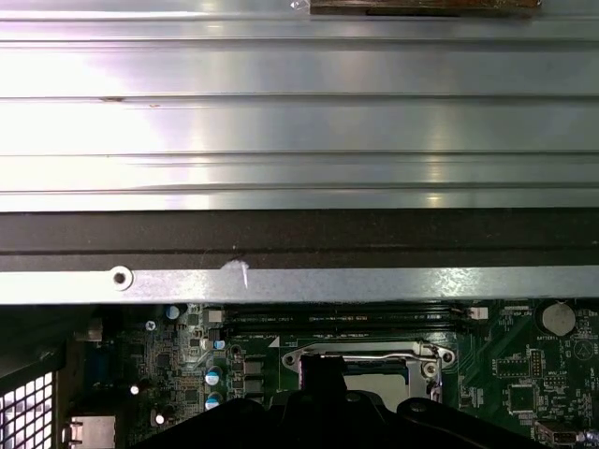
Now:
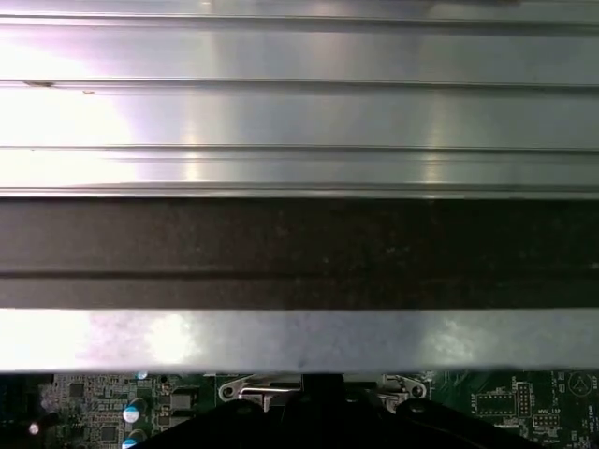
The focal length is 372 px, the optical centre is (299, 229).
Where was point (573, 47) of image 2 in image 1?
[577, 62]
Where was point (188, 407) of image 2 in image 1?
[259, 372]
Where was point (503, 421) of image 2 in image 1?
[518, 381]
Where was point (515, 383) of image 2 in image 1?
[528, 349]
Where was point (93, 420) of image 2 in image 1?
[178, 384]
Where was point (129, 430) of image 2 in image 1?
[208, 392]
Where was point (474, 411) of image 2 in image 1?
[495, 373]
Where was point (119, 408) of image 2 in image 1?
[199, 374]
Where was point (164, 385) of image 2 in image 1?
[236, 355]
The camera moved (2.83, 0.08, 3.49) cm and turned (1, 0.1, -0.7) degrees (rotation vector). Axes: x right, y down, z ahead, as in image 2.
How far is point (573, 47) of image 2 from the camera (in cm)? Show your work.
In image 1: (577, 62)
Lens distortion: small
Without the rotation = (577, 62) rotated by (-1, -0.1, 0.7) degrees = (576, 73)
Parallax in y = 73 - 47 = 26 px
Pixels from centre = 73 - 229 = -156 px
Depth = (focal length * move down - pixels from centre * move ahead) / parallax = (372 * 0.08 - (-156) * 3.49) / 26 = (29.76 - (-544.44)) / 26 = 574.2 / 26 = 22.1 cm
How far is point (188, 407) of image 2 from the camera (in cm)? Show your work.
In image 1: (259, 372)
Lens distortion: small
Without the rotation = (259, 372) rotated by (-1, -0.1, 0.7) degrees = (256, 379)
Parallax in x = 256 - 188 = 68 px
Pixels from centre = 256 - 299 = -43 px
Depth = (focal length * move right - pixels from centre * move ahead) / parallax = (372 * 2.83 - (-43) * 3.49) / 68 = (1052.76 - (-150.07)) / 68 = 1202.83 / 68 = 17.7 cm
